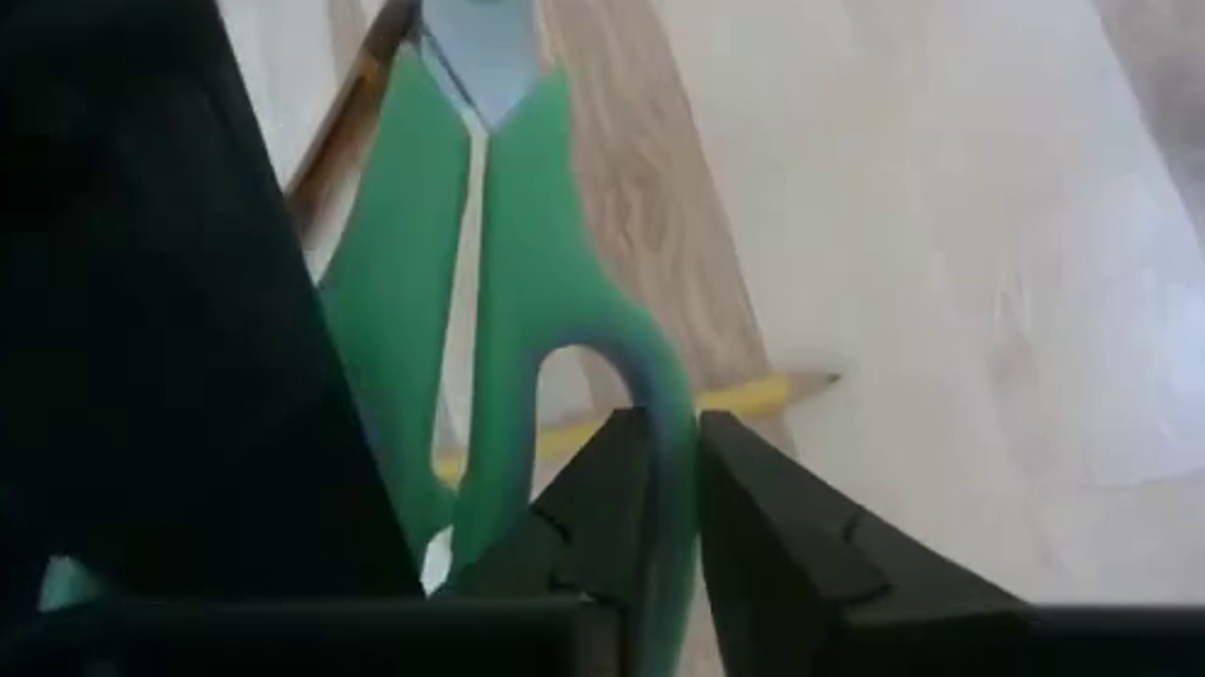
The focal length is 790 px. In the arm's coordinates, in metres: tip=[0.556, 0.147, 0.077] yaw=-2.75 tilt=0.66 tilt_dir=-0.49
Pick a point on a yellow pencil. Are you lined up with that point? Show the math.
Yellow pencil: at (753, 398)
Going straight down, the gripper lands at: (800, 429)
Error right in the picture ≈ -0.010 m
Error up in the picture ≈ 0.007 m
Picture right, in the arm's axes = (cos(yaw), sin(yaw)) = (cos(-2.75), sin(-2.75)) = (-0.924, -0.382)
Picture up, in the arm's axes = (-sin(yaw), cos(yaw)) = (0.382, -0.924)
Move = error right × picture right + error up × picture up = -0.010 × (-0.924, -0.382) + 0.007 × (0.382, -0.924) = (0.012, -0.003) m
Goal = tip + move = (0.556, 0.147) + (0.012, -0.003) = (0.568, 0.144) m
Distance to move = √(0.012² + (-0.003)²) = 0.012 m
Lined up (within 0.02 m)? 0.012 < 0.02, so yes
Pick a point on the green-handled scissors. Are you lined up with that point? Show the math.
Green-handled scissors: at (553, 303)
Going straight down, the gripper lands at: (800, 429)
Error right in the picture ≈ -0.013 m
Error up in the picture ≈ 0.018 m
Picture right, in the arm's axes = (cos(yaw), sin(yaw)) = (cos(-2.75), sin(-2.75)) = (-0.924, -0.382)
Picture up, in the arm's axes = (-sin(yaw), cos(yaw)) = (0.382, -0.924)
Move = error right × picture right + error up × picture up = -0.013 × (-0.924, -0.382) + 0.018 × (0.382, -0.924) = (0.019, -0.012) m
Goal = tip + move = (0.556, 0.147) + (0.019, -0.012) = (0.575, 0.135) m
Distance to move = √(0.019² + (-0.012)²) = 0.022 m
Lined up (within 0.02 m)? 0.022 ≥ 0.02, so no
